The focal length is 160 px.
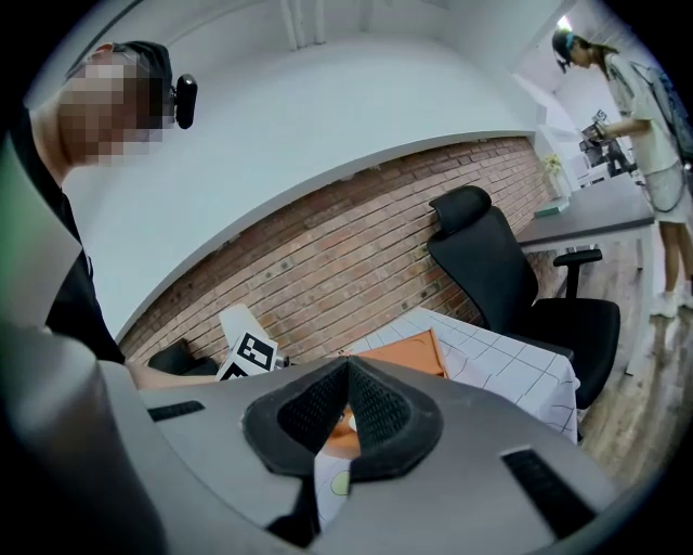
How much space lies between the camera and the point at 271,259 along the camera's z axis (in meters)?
0.699

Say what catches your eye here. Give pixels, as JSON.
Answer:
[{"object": "black office chair", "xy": [509, 283]}]

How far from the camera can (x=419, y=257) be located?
734 mm

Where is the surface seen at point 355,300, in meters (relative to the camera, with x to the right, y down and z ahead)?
(0.030, 0.111, 0.715)

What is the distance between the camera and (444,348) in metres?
0.370

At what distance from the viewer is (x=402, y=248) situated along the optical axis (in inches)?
28.76

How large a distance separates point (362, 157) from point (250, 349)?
28.98 inches

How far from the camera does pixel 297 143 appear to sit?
22.75 inches

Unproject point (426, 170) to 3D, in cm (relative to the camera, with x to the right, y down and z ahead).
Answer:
(41.6, -56.7, 74.7)

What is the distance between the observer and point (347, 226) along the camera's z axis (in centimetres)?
71.9

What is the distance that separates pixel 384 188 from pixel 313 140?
0.395 metres

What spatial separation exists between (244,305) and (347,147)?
2.536 feet

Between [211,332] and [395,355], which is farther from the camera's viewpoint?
[211,332]

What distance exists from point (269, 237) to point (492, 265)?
3.313 ft

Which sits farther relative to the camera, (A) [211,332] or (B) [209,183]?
(A) [211,332]

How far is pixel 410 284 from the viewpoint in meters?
0.729

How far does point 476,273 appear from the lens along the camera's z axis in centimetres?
58.2

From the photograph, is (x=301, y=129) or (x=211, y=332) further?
(x=211, y=332)
